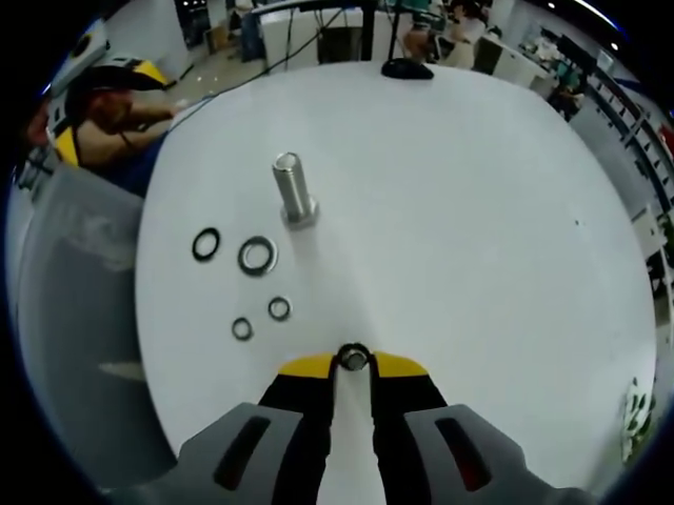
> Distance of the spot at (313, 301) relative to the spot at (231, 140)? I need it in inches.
9.3 in
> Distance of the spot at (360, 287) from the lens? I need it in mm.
166 mm
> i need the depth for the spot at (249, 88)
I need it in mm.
299 mm
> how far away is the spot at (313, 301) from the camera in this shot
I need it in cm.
16.2 cm
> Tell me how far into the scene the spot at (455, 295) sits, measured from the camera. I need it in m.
0.163 m
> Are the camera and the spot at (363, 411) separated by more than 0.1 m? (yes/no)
Yes
